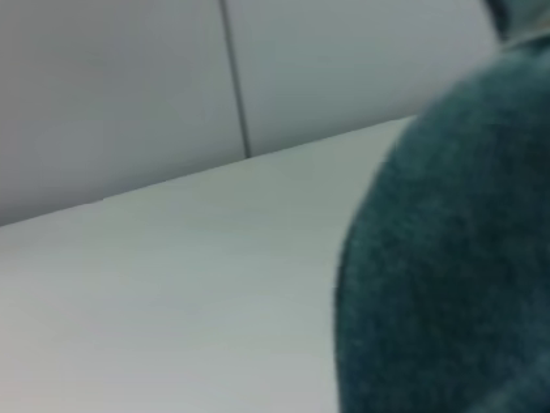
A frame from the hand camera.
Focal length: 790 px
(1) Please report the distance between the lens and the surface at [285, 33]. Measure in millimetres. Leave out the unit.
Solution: 649
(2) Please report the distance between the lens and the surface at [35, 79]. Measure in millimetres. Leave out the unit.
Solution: 578
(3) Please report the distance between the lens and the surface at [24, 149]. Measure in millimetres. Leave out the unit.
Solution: 592
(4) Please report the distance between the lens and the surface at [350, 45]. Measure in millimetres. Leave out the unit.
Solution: 679
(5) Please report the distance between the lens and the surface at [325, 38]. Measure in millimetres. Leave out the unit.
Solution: 667
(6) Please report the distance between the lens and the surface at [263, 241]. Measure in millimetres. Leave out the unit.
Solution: 506
